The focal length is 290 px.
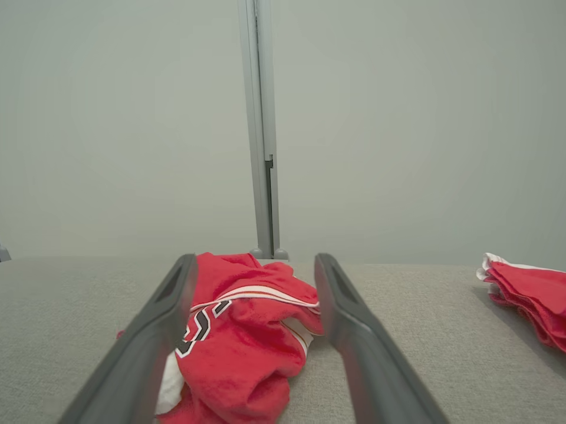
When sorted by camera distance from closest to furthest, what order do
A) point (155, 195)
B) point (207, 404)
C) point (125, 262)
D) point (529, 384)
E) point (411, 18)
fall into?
point (207, 404) → point (529, 384) → point (125, 262) → point (411, 18) → point (155, 195)

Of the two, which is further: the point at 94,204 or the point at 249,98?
the point at 94,204

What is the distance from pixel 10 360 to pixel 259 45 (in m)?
0.728

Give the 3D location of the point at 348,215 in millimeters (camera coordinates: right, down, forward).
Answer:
(165, 10, 774)

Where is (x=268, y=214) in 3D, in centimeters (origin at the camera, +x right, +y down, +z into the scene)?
(-4.2, 0.7, 82.1)

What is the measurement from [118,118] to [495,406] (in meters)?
0.910

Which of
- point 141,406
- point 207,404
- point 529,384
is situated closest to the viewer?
point 141,406

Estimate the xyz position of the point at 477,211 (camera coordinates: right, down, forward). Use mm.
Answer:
(449, -1, 721)

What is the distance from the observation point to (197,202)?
32.12 inches

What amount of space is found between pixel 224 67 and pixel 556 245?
2.875ft

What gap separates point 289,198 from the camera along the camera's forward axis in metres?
0.786

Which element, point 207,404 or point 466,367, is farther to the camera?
point 466,367

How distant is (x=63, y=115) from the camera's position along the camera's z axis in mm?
771

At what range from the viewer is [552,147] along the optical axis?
0.657m

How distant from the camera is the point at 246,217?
817 mm

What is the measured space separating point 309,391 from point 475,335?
182 millimetres

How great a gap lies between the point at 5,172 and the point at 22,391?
36.77 inches

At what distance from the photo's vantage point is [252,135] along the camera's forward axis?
75.3 cm

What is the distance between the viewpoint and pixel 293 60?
27.13 inches

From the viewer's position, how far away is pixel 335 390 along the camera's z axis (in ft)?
0.755

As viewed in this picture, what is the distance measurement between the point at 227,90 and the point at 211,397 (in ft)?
2.285

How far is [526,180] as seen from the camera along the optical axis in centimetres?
68.4

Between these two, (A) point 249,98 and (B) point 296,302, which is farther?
(A) point 249,98
